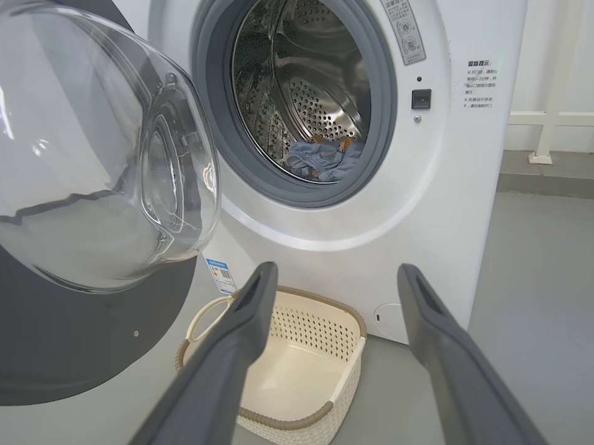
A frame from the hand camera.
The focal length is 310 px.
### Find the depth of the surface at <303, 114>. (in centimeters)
73.7 centimetres

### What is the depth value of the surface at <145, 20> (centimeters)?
43.4 centimetres

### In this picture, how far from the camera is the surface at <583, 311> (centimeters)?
54.1 centimetres

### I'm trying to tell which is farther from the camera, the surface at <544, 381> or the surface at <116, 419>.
The surface at <116, 419>

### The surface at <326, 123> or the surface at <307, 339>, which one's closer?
The surface at <307, 339>

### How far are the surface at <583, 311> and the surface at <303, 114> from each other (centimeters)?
73.9 centimetres

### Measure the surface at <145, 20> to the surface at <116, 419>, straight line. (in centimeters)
65.3 centimetres

